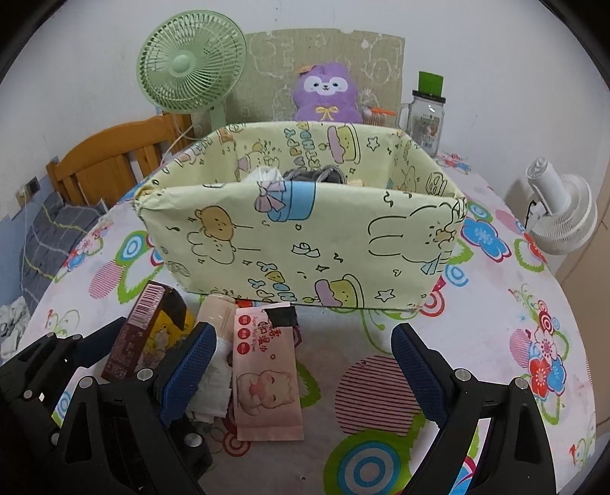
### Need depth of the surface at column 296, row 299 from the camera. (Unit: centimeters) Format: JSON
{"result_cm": 16.2}

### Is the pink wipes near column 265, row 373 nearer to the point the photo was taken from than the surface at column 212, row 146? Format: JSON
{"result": true}

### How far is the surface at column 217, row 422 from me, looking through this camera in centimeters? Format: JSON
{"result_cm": 11.2}

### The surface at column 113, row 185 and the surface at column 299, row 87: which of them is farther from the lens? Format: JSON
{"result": "surface at column 113, row 185"}

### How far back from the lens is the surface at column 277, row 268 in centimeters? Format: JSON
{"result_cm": 13.9}

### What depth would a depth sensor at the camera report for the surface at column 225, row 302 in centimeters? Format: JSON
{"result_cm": 16.0}

